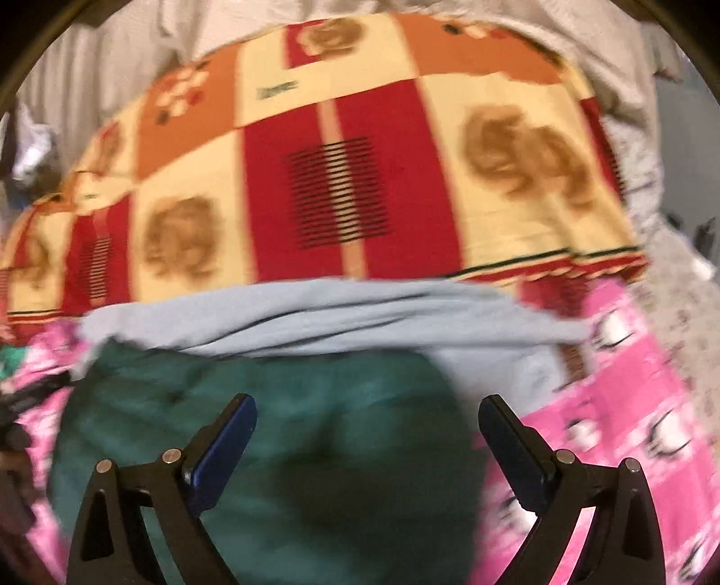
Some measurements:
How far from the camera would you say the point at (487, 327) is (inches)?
Approximately 10.7 in.
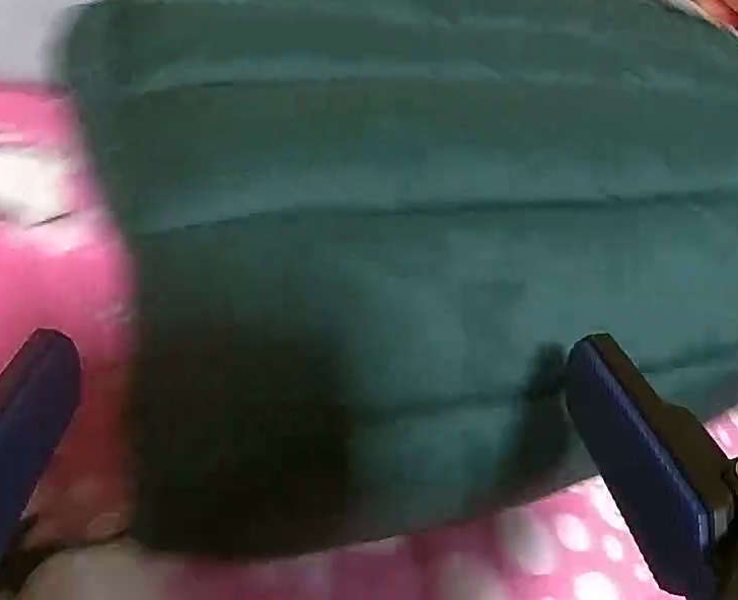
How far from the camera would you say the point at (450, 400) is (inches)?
Approximately 4.9 in.
